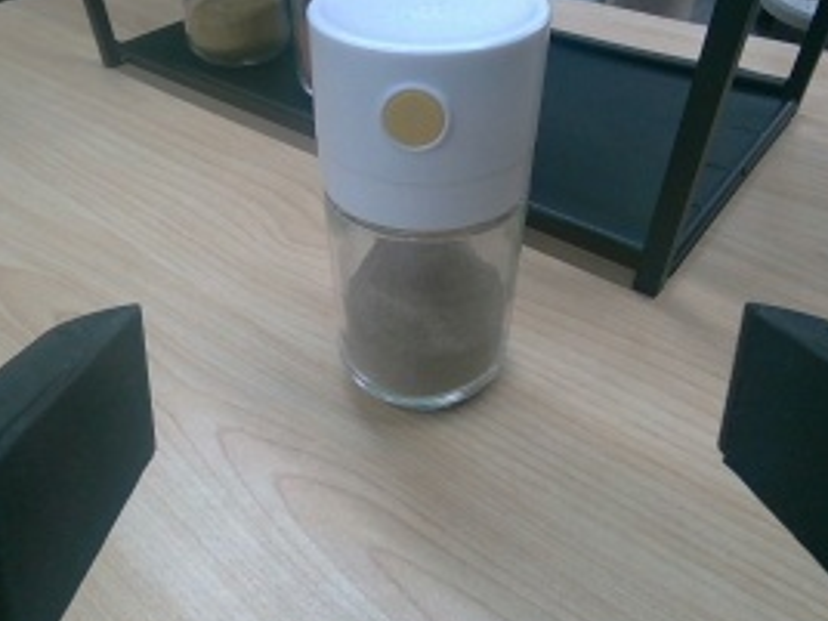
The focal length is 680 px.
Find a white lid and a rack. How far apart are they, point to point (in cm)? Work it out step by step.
White lid: at (427, 26), depth ≈ 16.2 cm
Rack: at (659, 125), depth ≈ 38.4 cm
Difference in the image plane ≈ 15.2 cm
Depth difference = 38.4 - 16.2 = 22.2 cm
Straight-line distance = √(difference in the image plane² + depth difference²) = √(15.2² + 22.2²) = 26.9 cm
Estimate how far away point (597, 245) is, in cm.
30.0
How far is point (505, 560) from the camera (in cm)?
20.1
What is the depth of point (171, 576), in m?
0.200
